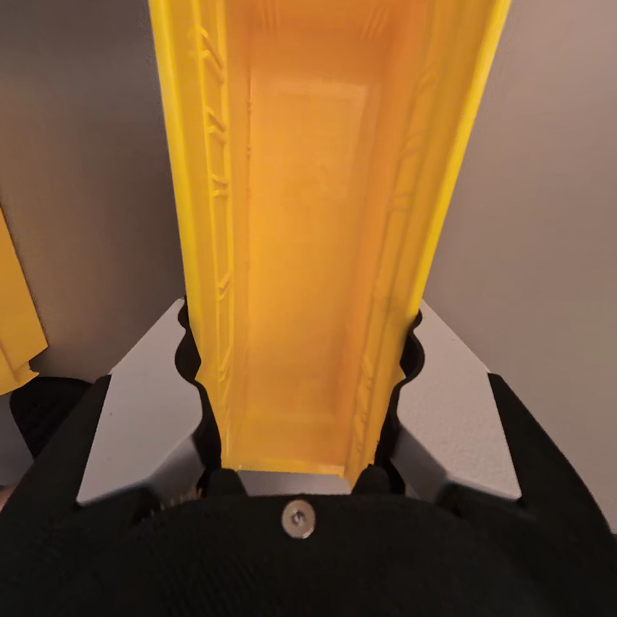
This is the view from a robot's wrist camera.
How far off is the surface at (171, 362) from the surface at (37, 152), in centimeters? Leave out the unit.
30.4
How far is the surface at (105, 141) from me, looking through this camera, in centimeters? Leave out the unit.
25.3
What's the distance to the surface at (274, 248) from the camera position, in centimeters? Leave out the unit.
22.4
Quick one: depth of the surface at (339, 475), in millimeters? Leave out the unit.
216
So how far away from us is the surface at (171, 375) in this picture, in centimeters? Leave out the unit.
8.4
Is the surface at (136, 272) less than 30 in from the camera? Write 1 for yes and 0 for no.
1
